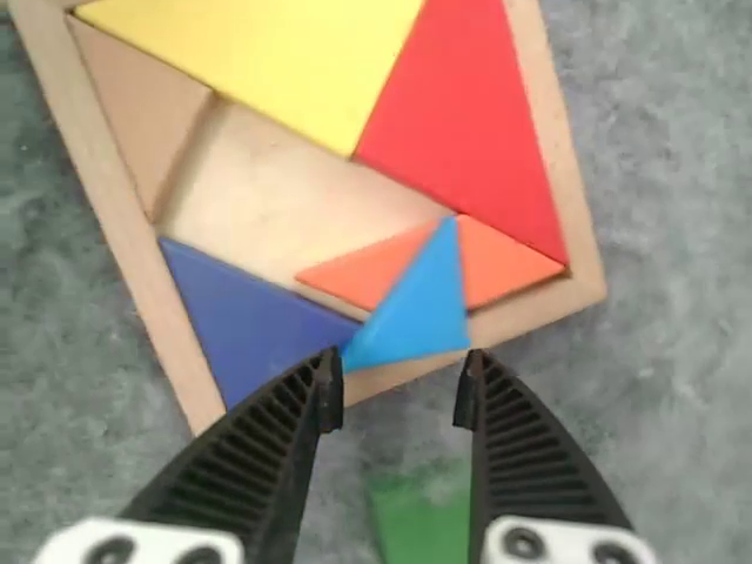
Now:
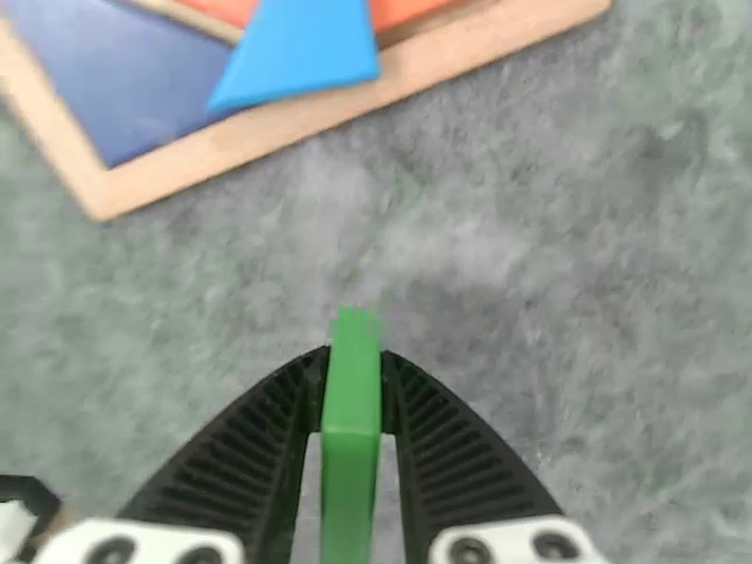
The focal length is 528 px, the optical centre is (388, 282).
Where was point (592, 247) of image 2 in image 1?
[600, 458]
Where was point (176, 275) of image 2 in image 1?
hidden
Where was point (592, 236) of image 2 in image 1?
[599, 450]
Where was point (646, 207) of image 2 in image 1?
[635, 427]
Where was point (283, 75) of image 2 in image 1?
[404, 346]
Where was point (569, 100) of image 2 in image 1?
[579, 352]
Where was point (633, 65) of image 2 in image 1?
[619, 329]
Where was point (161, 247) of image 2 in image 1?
hidden
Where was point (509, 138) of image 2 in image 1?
[538, 377]
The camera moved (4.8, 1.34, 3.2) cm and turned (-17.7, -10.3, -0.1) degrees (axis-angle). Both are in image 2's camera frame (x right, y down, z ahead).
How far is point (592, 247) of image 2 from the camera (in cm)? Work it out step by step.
Match in image 1: (600, 458)
Lens distortion: small
With the camera's turn undone = (600, 458) rotated by (17.7, 10.3, 0.1) degrees = (705, 297)
Disparity in x = 705 − 592 = 113 px
Pixels from centre = 705 − 388 = 317 px
Depth = (focal length × move right − pixels from centre × move ahead) / disparity = (528 × 4.8 − 317 × 3.2) / 113 = (2534.4 − 1014.4) / 113 = 1520 / 113 = 13.5 cm
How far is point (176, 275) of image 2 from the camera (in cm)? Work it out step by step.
Match in image 1: hidden, so can't triangulate
Estimated depth ≈ 13.7 cm
